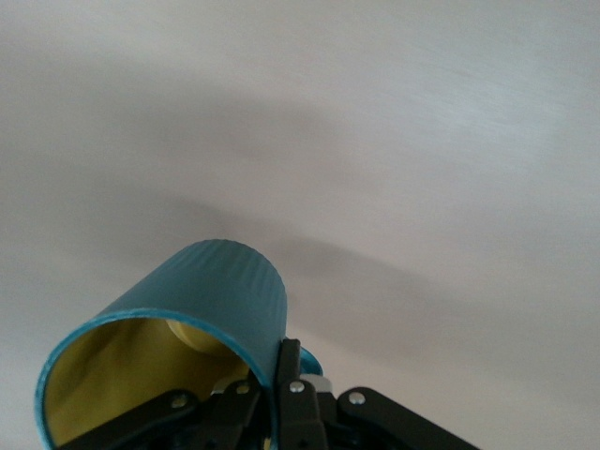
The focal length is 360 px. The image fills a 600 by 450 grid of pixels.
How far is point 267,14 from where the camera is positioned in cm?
23.4

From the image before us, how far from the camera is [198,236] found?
28.7 centimetres

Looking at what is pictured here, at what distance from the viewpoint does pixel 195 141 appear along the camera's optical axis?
0.866ft

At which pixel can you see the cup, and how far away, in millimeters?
(202, 309), 124 millimeters

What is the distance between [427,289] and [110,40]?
0.960 feet

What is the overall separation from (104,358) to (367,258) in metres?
0.18

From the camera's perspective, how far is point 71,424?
0.14m

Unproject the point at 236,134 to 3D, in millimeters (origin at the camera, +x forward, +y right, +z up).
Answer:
(260, -47, 66)

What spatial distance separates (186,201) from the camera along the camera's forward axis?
27.9 cm

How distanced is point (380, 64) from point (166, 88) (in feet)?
0.49

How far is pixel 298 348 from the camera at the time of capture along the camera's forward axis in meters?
0.15

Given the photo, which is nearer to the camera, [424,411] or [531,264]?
[531,264]

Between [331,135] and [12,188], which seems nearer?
[331,135]

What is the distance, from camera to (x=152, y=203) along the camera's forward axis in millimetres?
282

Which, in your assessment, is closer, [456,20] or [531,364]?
[456,20]

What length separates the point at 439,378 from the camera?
1.011ft

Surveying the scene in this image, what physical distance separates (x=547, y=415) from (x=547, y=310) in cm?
10.4

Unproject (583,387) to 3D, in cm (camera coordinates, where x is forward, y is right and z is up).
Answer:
(29.9, 23.3, -13.4)
